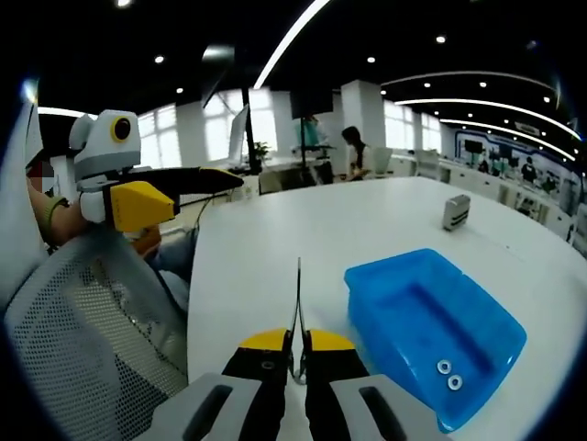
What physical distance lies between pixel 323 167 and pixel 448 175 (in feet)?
6.050

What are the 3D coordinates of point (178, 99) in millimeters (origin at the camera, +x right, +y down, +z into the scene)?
(-2594, -3021, 2895)

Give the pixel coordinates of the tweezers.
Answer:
[298, 286]

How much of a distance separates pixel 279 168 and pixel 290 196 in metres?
1.512

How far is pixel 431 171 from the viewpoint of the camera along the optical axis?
86.69 inches

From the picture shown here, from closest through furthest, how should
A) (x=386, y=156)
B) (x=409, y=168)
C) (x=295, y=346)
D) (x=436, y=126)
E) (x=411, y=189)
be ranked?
1. (x=295, y=346)
2. (x=411, y=189)
3. (x=386, y=156)
4. (x=409, y=168)
5. (x=436, y=126)

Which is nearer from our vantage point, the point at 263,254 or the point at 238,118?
the point at 263,254

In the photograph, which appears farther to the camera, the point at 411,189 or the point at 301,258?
the point at 411,189

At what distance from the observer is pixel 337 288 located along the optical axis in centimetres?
23.0

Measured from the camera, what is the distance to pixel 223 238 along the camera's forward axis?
0.392 metres

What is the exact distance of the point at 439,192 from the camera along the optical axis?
2.066 ft

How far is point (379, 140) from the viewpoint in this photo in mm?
3587

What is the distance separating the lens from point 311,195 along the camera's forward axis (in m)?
0.637

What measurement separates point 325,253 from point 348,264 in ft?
0.155

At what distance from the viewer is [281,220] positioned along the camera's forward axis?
44.8 cm

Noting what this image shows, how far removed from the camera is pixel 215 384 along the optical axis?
0.048m

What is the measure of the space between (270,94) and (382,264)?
15.741ft

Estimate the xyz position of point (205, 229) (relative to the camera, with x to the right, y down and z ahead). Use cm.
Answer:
(-22.6, -1.8, 45.1)
